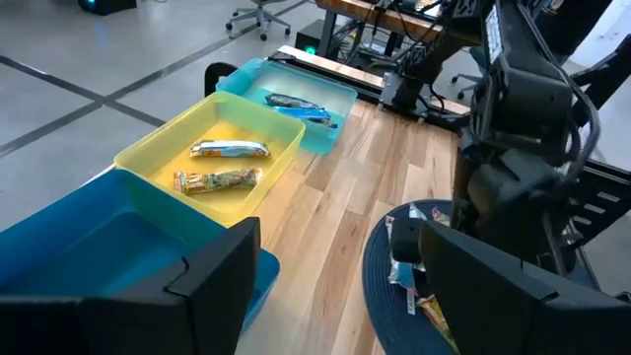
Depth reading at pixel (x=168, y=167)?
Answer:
about 20.2 inches
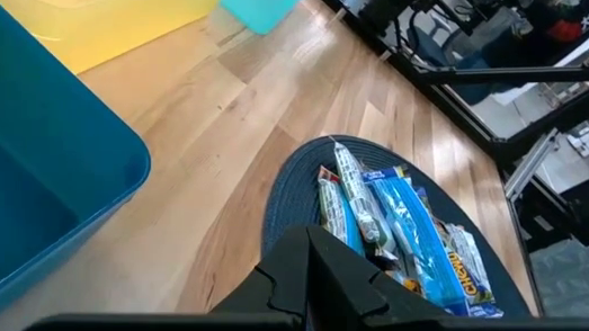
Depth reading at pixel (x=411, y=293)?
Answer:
about 2.6 inches
